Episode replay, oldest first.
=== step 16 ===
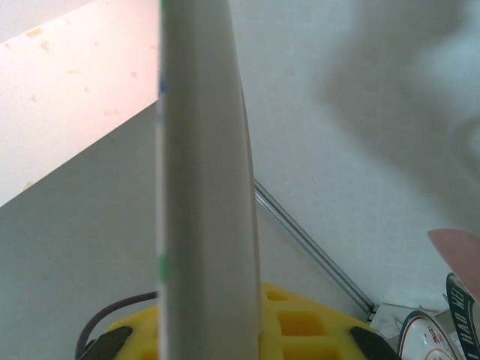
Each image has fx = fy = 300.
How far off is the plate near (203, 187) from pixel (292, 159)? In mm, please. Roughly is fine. 656
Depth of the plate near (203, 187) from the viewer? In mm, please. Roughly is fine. 57
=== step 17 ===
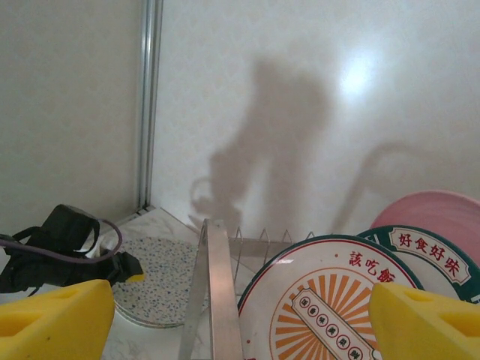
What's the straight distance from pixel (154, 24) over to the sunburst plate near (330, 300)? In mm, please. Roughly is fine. 695
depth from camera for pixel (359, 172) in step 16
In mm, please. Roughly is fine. 579
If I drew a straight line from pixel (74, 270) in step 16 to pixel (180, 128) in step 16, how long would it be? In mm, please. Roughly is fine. 765
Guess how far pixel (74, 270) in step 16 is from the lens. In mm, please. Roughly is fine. 687
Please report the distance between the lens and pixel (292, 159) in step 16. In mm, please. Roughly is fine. 697
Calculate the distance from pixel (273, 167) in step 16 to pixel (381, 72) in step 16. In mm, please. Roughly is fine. 404
